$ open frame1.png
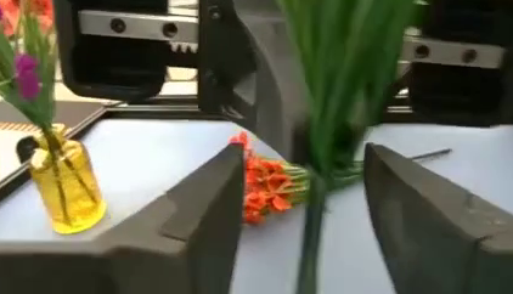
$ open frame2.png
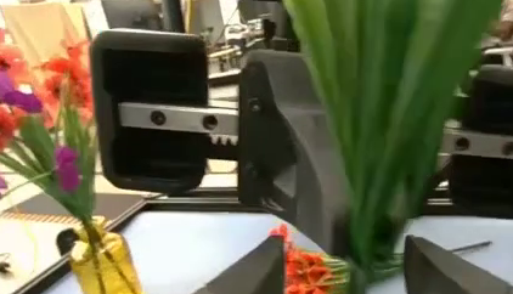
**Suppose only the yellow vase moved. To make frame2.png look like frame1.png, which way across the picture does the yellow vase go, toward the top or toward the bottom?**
toward the top

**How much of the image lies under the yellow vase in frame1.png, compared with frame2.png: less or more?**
more

